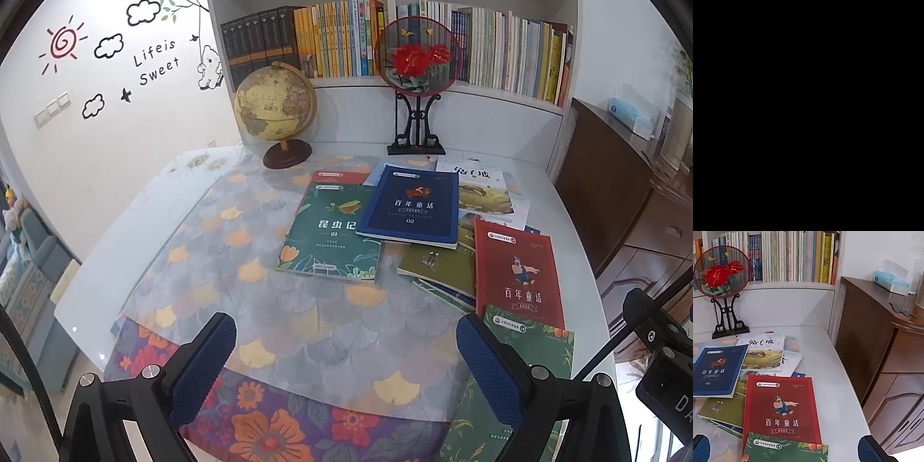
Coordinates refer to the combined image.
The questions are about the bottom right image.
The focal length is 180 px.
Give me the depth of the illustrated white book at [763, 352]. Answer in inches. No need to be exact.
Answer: 21 inches
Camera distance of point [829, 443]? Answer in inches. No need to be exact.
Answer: 14 inches
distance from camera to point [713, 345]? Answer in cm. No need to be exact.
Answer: 60 centimetres
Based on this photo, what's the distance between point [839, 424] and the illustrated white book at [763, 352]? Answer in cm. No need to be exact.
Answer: 31 centimetres
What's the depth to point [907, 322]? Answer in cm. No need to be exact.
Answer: 37 centimetres
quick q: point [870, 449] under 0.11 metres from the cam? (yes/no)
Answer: yes
